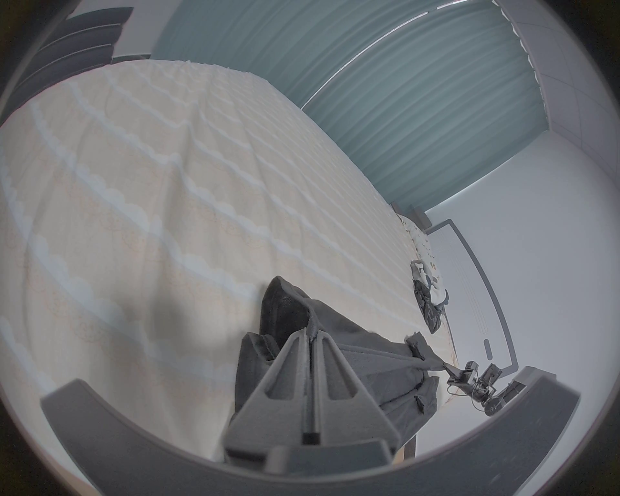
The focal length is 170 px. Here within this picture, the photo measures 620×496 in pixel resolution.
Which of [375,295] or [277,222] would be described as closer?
[277,222]

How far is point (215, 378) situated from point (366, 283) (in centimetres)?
31.8

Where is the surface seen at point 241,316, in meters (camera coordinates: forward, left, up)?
(0.140, 0.063, -0.062)

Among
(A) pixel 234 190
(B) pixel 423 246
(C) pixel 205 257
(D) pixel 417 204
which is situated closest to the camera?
(C) pixel 205 257

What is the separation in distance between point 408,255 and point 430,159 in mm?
1160

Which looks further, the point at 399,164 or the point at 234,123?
the point at 399,164

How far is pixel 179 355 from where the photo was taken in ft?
0.29

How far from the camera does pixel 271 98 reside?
0.56m

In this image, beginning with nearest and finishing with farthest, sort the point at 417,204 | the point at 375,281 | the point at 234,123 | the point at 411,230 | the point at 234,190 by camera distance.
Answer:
the point at 234,190 < the point at 234,123 < the point at 375,281 < the point at 411,230 < the point at 417,204

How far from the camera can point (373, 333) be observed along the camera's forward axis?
26.2cm

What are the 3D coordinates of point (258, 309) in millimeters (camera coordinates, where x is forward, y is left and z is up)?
(156, 50, -60)

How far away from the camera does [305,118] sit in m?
0.80

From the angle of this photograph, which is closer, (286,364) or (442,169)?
(286,364)

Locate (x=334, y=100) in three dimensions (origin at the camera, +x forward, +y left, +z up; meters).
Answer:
(1.064, -0.198, 1.181)

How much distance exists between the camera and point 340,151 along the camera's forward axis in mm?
962

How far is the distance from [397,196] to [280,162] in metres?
1.72

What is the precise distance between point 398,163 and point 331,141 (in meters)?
0.84

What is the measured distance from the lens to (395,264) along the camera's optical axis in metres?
0.60

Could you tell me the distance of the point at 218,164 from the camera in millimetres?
198

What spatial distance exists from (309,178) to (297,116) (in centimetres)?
56.2

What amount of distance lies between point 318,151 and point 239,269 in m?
0.58

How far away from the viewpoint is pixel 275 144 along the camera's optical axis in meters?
0.35

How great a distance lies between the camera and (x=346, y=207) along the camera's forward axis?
481mm
